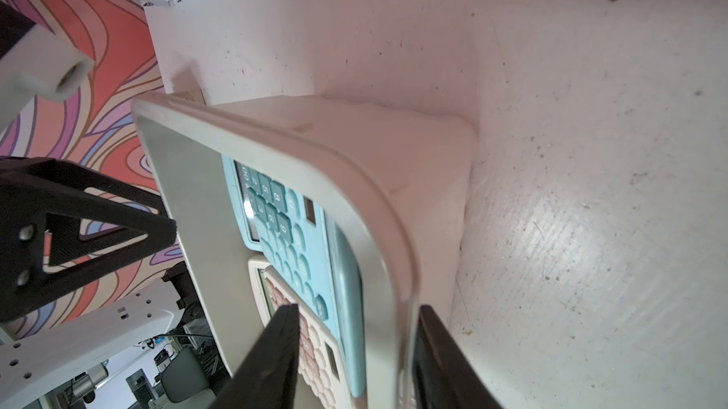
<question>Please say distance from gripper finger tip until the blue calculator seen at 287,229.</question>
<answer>3 inches.</answer>
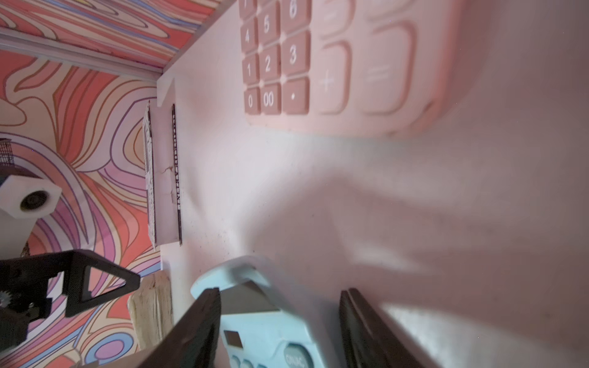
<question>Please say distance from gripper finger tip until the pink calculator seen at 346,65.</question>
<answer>4 inches.</answer>
